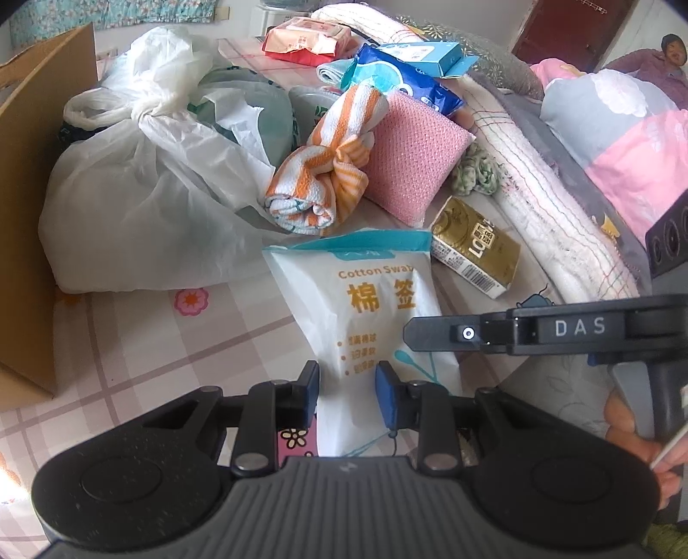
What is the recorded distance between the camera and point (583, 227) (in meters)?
0.262

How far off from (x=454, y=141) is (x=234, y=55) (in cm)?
38.8

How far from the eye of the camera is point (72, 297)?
0.491 ft

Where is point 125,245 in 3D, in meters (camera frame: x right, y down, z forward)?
(-0.116, -0.027, 0.135)

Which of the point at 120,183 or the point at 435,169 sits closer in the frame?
the point at 120,183

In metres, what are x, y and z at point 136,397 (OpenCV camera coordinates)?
(-0.115, 0.053, 0.140)

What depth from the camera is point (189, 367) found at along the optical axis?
0.516 ft

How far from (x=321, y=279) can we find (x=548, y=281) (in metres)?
0.238

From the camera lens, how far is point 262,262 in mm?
185

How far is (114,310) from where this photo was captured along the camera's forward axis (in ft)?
0.516

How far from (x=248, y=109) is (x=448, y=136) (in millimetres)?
170

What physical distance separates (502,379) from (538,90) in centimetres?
76.3

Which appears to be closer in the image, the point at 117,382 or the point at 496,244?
the point at 117,382

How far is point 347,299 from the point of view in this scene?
151mm

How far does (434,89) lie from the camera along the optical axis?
9.72 inches

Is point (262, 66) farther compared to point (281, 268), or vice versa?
point (262, 66)

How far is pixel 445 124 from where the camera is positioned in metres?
0.242

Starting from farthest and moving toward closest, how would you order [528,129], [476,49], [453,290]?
1. [476,49]
2. [528,129]
3. [453,290]

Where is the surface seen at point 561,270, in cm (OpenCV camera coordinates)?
(20.8, -2.8, 26.6)

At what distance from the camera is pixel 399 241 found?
0.186 m

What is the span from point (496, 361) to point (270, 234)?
6.92 inches

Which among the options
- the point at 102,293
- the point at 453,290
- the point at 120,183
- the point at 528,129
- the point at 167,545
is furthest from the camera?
the point at 528,129

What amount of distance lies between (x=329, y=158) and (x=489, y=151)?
0.231 metres
